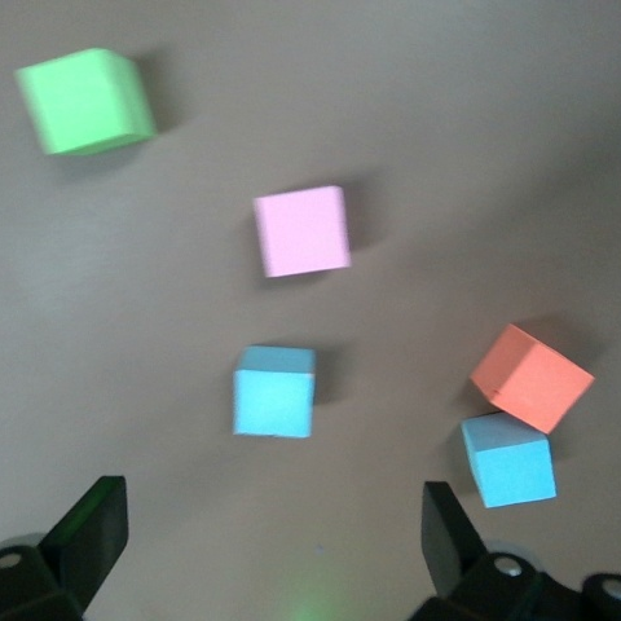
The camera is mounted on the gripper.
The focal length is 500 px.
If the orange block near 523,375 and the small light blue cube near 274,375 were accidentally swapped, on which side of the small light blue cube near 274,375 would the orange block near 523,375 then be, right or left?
Left
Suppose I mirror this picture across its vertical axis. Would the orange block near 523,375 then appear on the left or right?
Left
